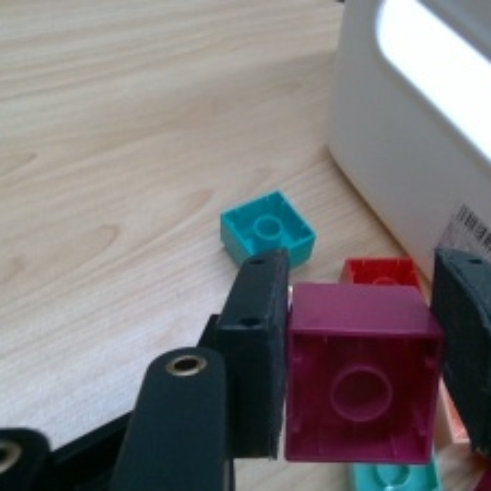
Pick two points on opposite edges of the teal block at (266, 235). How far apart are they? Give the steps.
Physical size: about 3.8 cm
Endpoints: (227, 252), (303, 221)
Size in the image = sqrt((303 - 227)^2 + (252 - 221)^2) = 82 px
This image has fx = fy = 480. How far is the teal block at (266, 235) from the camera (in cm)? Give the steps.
Depth = focal length * physical size / size in the image = 480 * 3.8 / 82 = 22.2 cm
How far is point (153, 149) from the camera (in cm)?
25.7
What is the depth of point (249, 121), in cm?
28.3
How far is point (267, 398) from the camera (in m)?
0.07
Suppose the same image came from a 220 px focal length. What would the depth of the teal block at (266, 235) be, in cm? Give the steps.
Depth = focal length * physical size / size in the image = 220 * 3.8 / 82 = 10.2 cm
